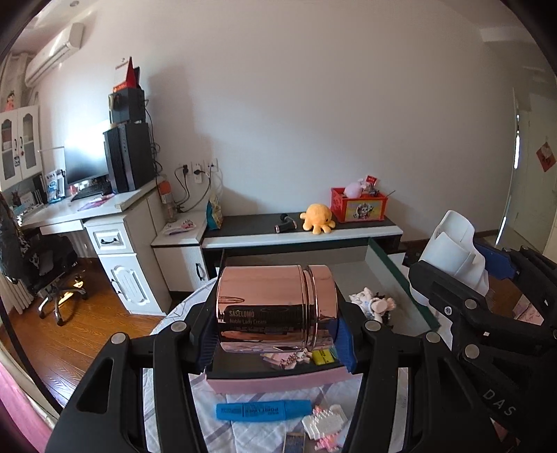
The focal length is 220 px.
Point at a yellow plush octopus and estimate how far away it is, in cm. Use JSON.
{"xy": [316, 216], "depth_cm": 114.9}
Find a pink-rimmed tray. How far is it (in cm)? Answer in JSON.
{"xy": [278, 381], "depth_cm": 17.5}
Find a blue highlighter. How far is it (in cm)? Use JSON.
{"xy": [263, 411], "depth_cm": 16.3}
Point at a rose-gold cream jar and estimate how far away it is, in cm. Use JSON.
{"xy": [276, 307], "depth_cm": 8.7}
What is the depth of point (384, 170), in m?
1.342
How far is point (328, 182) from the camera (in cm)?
135.8
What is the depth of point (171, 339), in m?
0.067
